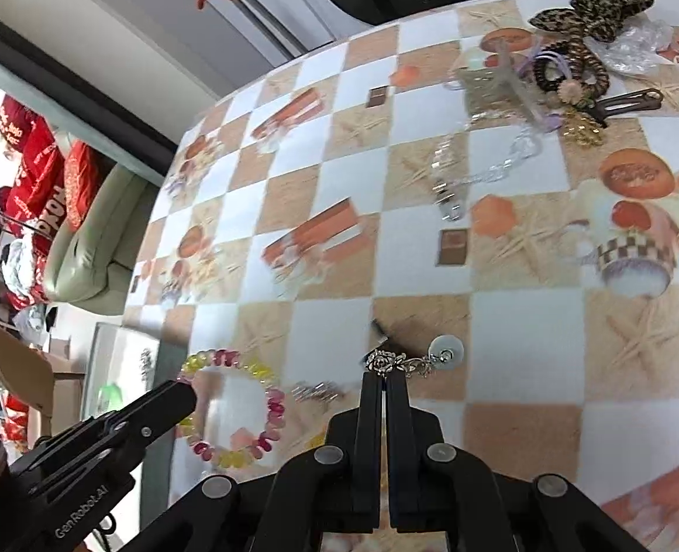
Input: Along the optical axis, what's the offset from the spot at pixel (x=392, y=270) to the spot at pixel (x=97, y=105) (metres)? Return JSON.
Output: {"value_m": 0.541}
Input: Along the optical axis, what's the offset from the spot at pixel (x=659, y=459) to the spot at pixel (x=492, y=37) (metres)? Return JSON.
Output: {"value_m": 0.150}
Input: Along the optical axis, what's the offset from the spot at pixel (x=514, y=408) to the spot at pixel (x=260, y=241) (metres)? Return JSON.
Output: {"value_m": 0.157}
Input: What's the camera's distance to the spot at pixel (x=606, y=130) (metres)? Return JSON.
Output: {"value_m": 0.182}
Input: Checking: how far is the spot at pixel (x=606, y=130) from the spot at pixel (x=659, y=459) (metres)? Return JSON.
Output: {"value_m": 0.209}
